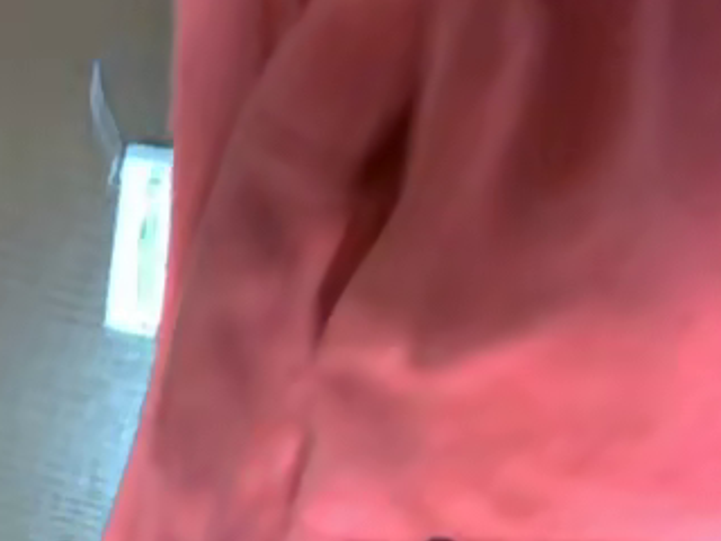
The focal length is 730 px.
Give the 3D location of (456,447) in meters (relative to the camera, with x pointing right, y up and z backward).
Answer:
(0.015, -0.029, -0.122)

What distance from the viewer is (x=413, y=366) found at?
11.6 centimetres

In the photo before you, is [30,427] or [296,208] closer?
[296,208]

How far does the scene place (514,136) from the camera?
11.2cm

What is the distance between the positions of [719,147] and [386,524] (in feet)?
0.254

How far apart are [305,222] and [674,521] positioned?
0.086m

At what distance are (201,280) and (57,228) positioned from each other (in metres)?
0.032

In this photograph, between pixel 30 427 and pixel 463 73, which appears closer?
pixel 463 73

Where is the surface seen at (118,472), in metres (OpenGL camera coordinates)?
(-0.048, -0.040, -0.137)

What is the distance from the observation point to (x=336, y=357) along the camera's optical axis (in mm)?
117

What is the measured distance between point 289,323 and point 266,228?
15mm

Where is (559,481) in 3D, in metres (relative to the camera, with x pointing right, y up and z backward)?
(0.034, -0.036, -0.129)

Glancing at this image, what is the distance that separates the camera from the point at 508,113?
0.112 meters

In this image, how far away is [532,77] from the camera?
0.113 m

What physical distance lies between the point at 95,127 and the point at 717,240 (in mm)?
100

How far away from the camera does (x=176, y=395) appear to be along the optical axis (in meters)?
0.122

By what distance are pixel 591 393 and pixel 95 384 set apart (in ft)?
0.286

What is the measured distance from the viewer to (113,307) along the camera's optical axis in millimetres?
130

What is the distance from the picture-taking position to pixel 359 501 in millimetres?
124

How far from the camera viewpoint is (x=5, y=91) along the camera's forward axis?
0.122 meters
